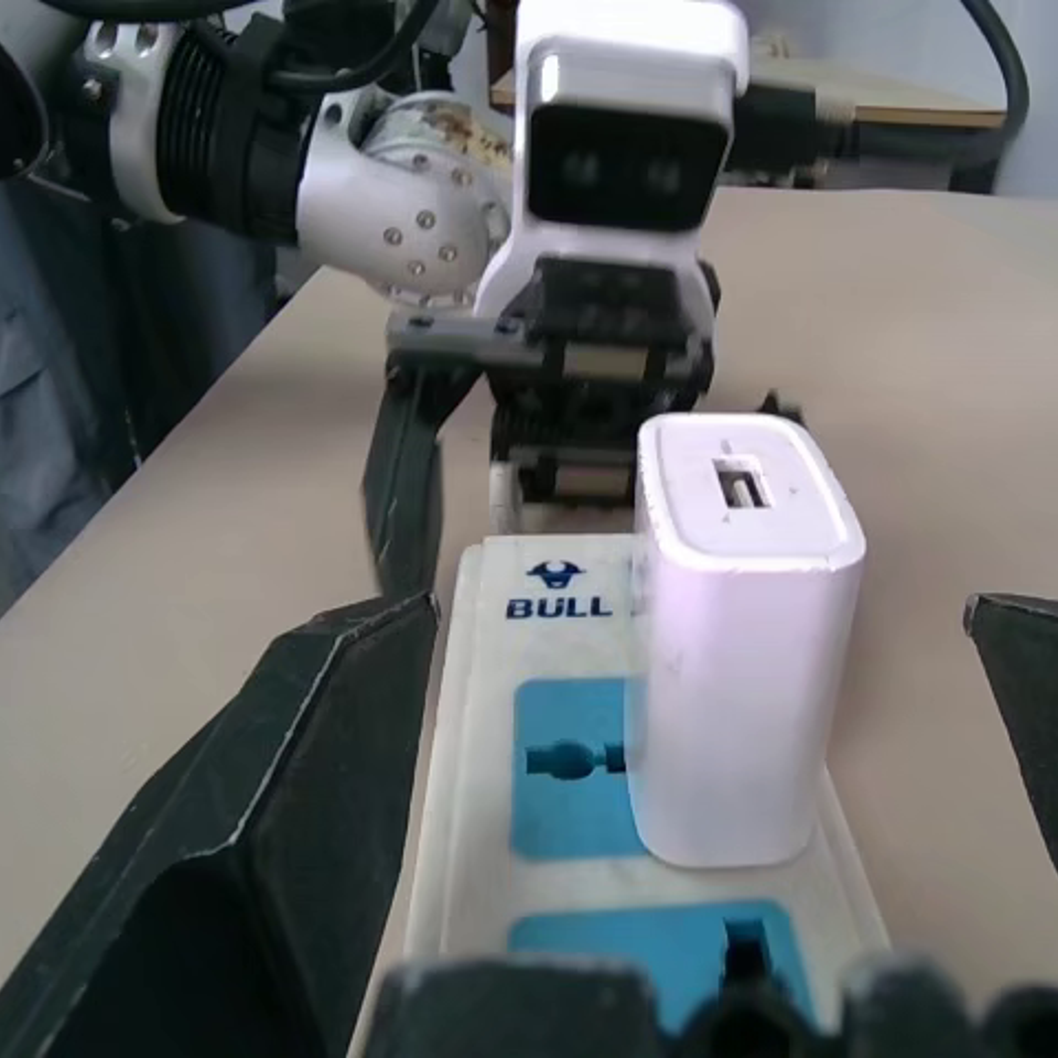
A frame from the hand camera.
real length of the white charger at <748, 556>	77 mm
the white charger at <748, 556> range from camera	111 mm
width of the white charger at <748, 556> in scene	28 mm
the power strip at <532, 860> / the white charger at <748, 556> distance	53 mm
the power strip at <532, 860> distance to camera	123 mm
